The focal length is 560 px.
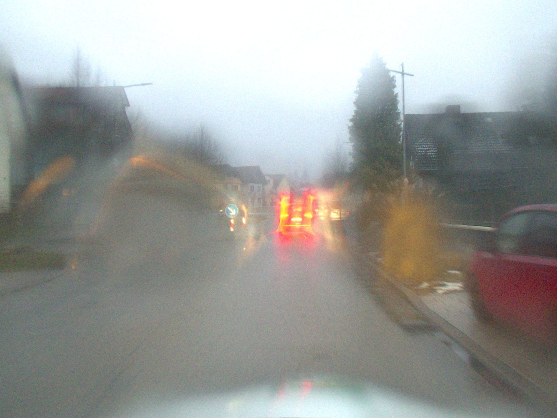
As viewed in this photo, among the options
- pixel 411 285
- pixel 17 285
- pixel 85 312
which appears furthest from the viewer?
pixel 17 285

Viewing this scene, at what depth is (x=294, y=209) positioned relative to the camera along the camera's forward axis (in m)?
27.6

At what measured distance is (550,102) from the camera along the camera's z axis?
156ft

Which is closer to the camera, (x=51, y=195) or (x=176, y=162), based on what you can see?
(x=51, y=195)

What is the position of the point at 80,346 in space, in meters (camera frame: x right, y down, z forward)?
(-2.24, 1.49, 6.42)

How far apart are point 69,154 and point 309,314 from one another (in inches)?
798

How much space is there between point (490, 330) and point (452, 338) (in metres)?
0.51

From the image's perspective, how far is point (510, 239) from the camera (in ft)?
21.7

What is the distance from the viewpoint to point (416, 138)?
135 feet

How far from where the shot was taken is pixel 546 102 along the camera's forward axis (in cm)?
4811

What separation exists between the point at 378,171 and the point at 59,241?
67.6 feet

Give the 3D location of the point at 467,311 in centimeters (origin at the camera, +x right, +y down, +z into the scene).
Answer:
(267, 138, 792)

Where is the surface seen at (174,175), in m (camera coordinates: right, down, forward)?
(-8.73, -2.66, 47.21)

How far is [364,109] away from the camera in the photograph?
3780 cm

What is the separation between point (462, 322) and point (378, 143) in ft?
101

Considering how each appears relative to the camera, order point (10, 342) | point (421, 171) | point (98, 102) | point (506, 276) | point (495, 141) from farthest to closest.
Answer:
point (495, 141)
point (421, 171)
point (98, 102)
point (10, 342)
point (506, 276)

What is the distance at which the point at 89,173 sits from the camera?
85.2 ft

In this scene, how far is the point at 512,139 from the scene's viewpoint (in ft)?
132

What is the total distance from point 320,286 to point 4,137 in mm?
26539

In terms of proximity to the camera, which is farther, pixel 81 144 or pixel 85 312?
pixel 81 144

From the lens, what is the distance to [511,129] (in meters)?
41.2

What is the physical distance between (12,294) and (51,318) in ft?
11.1

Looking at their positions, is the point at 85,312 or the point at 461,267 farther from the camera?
the point at 461,267
